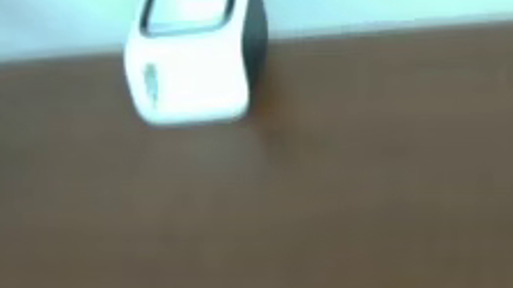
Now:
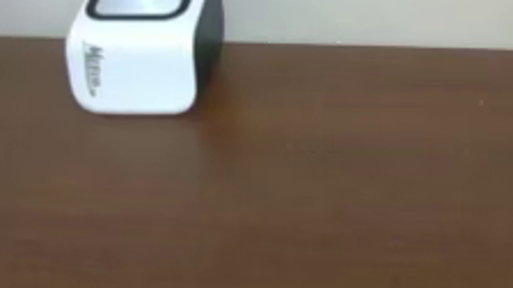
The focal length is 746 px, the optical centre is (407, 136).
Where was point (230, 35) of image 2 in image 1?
[273, 34]
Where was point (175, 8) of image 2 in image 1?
[220, 17]
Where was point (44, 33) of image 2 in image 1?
[104, 49]
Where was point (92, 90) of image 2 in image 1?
[153, 104]
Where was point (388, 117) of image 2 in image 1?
[431, 99]
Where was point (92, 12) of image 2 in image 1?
[145, 30]
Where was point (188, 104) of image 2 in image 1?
[242, 110]
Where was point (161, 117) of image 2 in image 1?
[218, 124]
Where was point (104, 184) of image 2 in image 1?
[174, 190]
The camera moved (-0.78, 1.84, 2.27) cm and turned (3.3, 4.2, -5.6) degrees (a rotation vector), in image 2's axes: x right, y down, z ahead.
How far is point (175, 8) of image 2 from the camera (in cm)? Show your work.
In image 1: (220, 17)
Lens distortion: small
Corrected for the turn = (220, 17) rotated by (-3.3, -4.2, 5.6) degrees = (173, 38)
Parallax in y = 38 - 8 = 30 px
Pixels from centre = 38 - 136 = -98 px
Depth = (focal length * move down - pixels from centre * move ahead) / parallax = (746 * 1.84 - (-98) * 2.27) / 30 = (1372.64 - (-222.46)) / 30 = 1595.1 / 30 = 53.2 cm
